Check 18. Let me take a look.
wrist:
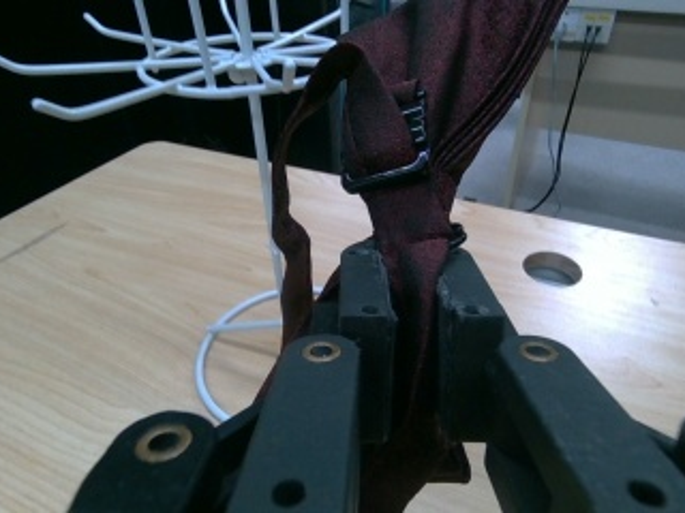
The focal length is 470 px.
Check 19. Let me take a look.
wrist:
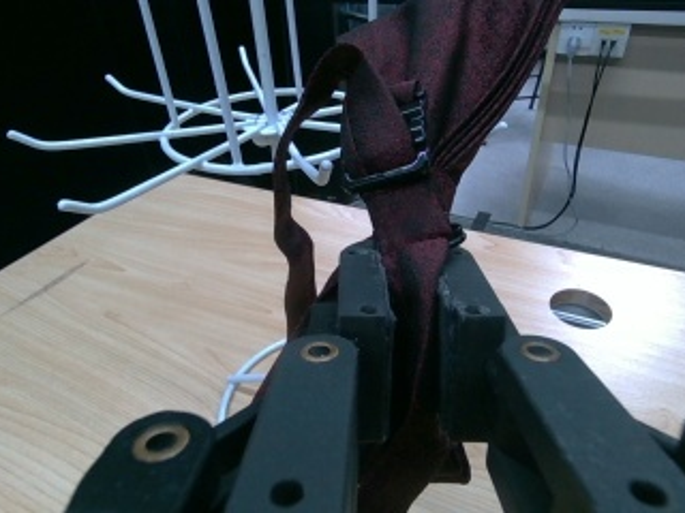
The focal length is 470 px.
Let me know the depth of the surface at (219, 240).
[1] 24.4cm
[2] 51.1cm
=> 2
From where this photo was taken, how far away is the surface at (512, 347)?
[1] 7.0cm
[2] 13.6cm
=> 1
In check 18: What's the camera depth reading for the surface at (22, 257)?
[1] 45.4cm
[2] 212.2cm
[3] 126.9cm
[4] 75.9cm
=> 1
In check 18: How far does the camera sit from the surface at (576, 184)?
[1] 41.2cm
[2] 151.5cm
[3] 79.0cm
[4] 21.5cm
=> 2
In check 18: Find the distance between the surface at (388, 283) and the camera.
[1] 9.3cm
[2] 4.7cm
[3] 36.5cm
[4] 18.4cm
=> 1
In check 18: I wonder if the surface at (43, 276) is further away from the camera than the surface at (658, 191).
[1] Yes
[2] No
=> 2
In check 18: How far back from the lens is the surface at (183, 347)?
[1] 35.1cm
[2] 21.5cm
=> 1
